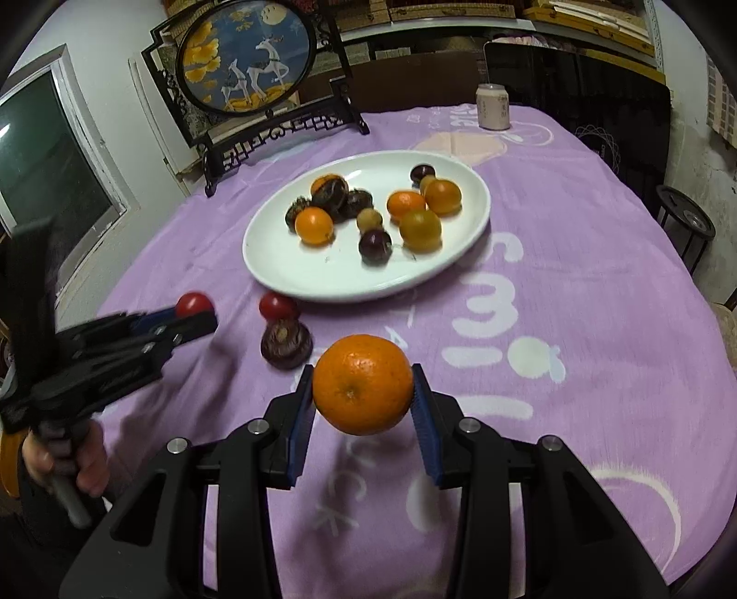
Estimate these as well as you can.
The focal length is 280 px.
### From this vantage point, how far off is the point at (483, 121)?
approximately 432 millimeters

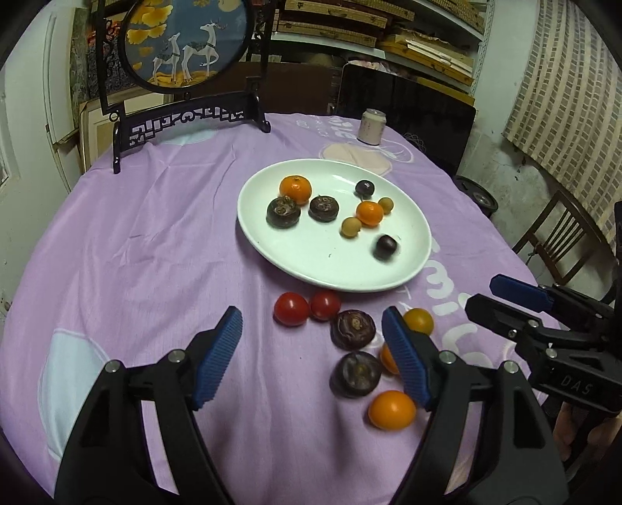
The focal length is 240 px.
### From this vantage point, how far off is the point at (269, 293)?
approximately 234 millimeters

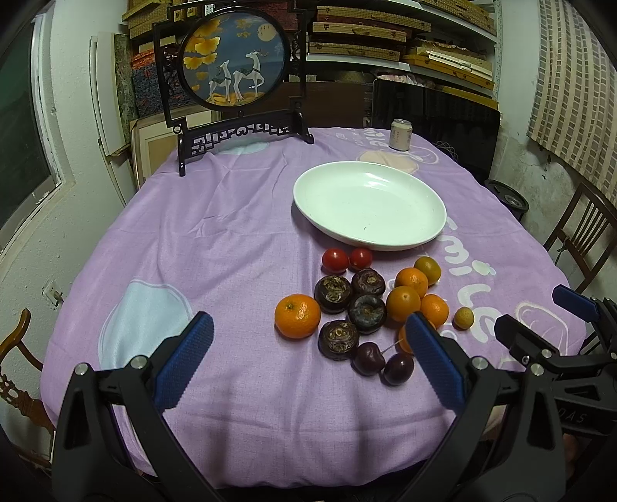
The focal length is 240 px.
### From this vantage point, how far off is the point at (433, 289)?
approximately 268 millimeters

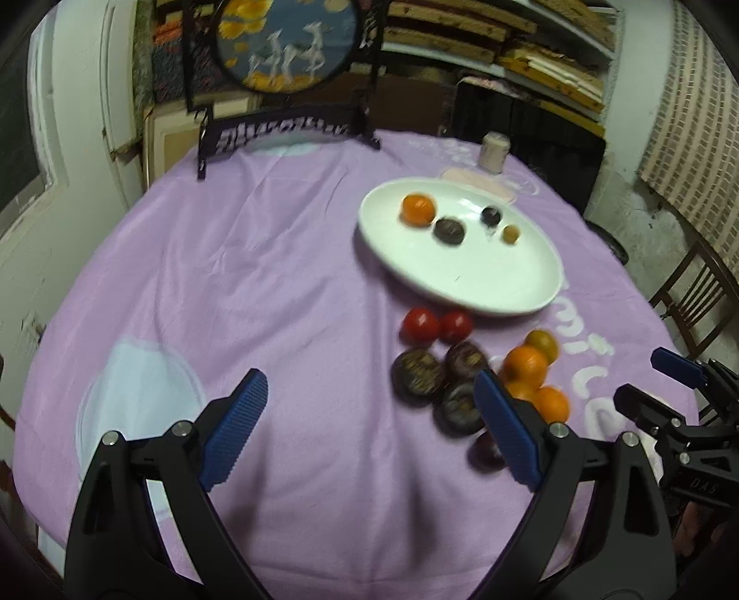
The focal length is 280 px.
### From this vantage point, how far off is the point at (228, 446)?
approximately 74 millimeters

